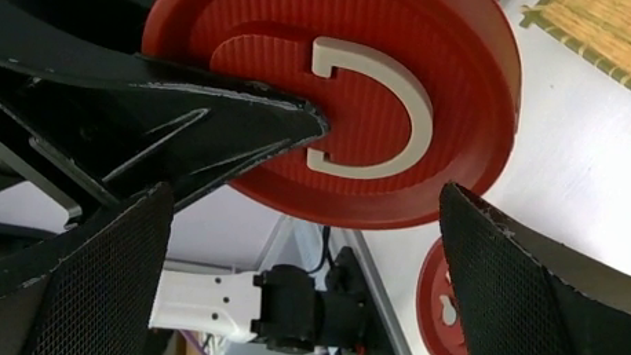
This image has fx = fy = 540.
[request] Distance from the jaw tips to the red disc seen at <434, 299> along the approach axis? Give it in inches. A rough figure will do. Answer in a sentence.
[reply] Depth-wise, along the approach, the red disc seen at <434, 299> lies in front of the fingers by 4 in.
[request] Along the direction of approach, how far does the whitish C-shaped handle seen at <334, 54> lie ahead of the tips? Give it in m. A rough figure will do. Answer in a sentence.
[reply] Ignoring sideways offset, the whitish C-shaped handle seen at <334, 54> is ahead of the fingertips along the gripper's axis by 0.03 m.
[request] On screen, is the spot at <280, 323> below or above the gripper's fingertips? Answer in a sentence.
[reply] In the 2D image, the spot at <280, 323> is below the gripper's fingertips.
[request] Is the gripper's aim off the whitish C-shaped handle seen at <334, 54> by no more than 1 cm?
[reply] no
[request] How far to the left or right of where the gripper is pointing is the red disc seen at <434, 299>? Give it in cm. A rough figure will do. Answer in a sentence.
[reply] With respect to the gripper tips, the lateral displacement of the red disc seen at <434, 299> is 10 cm to the right.
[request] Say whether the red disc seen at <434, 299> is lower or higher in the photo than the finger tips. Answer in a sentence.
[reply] In the photo, the red disc seen at <434, 299> appears lower than the finger tips.
